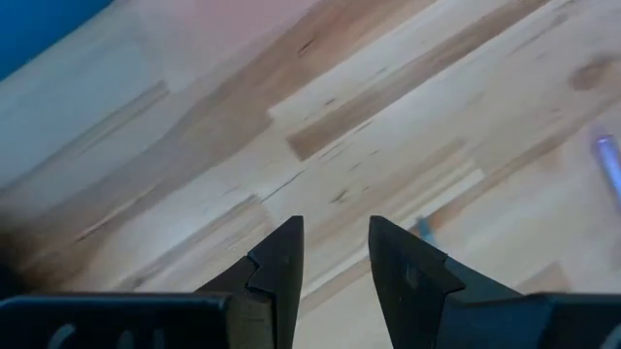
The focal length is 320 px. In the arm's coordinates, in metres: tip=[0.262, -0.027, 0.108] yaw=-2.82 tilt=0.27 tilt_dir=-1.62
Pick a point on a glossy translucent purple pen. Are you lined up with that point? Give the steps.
Glossy translucent purple pen: at (604, 149)
Going straight down, the gripper lands at: (310, 187)
Error right in the picture ≈ 0.234 m
Error up in the picture ≈ 0.028 m
Picture right, in the arm's axes = (cos(yaw), sin(yaw)) = (cos(-2.82), sin(-2.82)) = (-0.949, -0.316)
Picture up, in the arm's axes = (-sin(yaw), cos(yaw)) = (0.316, -0.949)
Move = error right × picture right + error up × picture up = 0.234 × (-0.949, -0.316) + 0.028 × (0.316, -0.949) = (-0.213, -0.101) m
Target = tip + move = (0.262, -0.027) + (-0.213, -0.101) = (0.049, -0.128) m
Length of the move = √((-0.213)² + (-0.101)²) = 0.236 m
Lined up (within 0.02 m)? 0.236 ≥ 0.02, so no
